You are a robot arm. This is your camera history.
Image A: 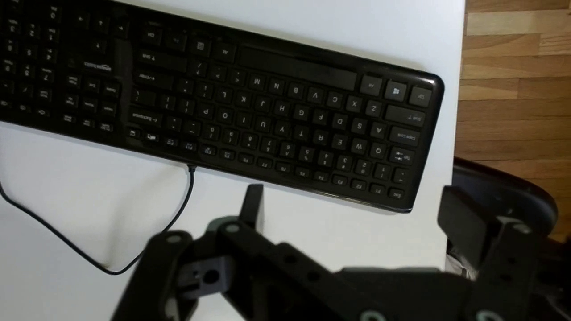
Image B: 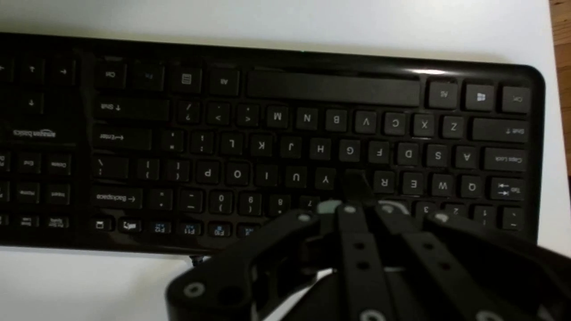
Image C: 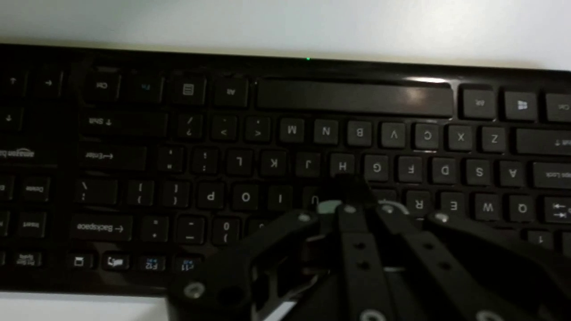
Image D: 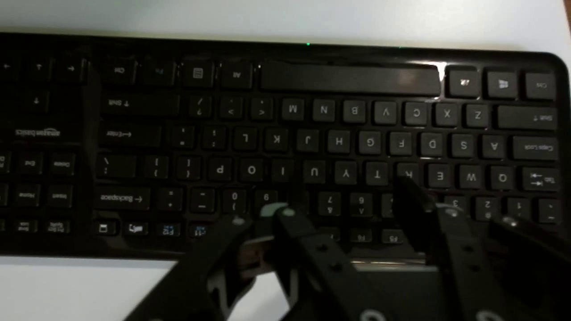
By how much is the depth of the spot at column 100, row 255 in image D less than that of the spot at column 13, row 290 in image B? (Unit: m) 0.030 m
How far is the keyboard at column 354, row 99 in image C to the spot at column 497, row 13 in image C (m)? Around 0.112 m
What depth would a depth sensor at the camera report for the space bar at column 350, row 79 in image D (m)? Around 0.201 m
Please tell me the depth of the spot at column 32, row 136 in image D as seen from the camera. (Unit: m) Around 0.198 m
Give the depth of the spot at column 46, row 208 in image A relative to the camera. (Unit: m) Around 0.355 m
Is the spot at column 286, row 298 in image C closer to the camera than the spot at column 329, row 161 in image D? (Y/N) Y
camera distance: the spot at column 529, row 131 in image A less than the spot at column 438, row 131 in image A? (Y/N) N
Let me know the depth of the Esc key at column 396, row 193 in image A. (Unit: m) Around 0.315 m
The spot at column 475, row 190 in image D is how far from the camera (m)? Around 0.197 m
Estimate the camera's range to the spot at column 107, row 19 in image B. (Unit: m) Around 0.221 m
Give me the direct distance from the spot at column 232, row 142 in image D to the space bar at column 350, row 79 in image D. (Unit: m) Around 0.082 m
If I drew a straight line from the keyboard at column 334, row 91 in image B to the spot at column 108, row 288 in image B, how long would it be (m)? Around 0.203 m
